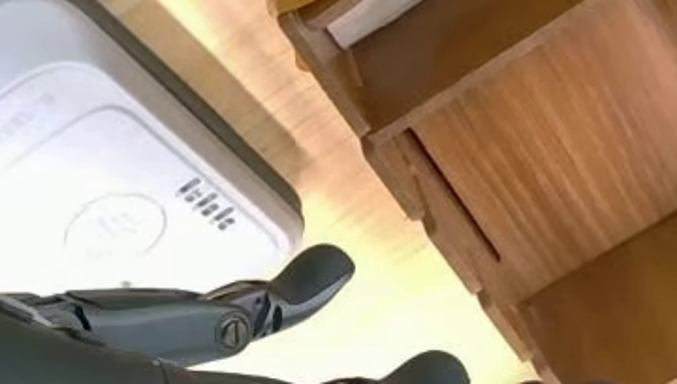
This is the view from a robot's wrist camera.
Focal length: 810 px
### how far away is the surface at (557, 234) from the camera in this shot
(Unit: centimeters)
About 26.2 centimeters.

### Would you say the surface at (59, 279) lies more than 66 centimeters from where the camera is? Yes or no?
No.

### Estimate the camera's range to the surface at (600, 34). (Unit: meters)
About 0.236 meters.

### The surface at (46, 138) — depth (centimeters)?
About 25.4 centimeters.

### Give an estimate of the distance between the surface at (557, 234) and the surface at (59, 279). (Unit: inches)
About 6.7 inches.

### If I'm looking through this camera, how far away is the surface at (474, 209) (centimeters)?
About 26.1 centimeters.

